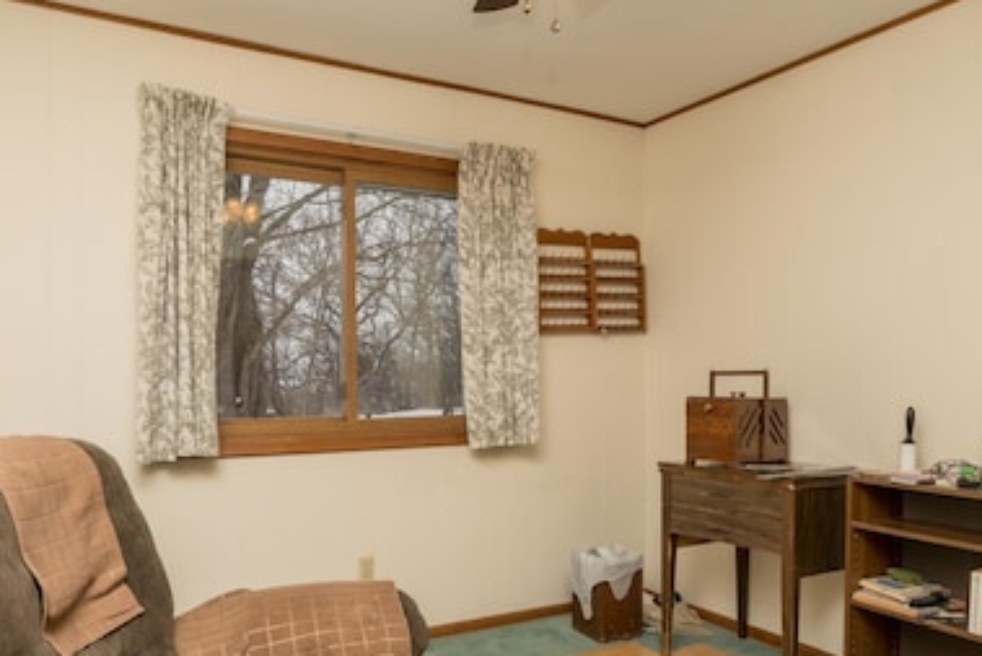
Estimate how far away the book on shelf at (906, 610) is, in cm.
243.8
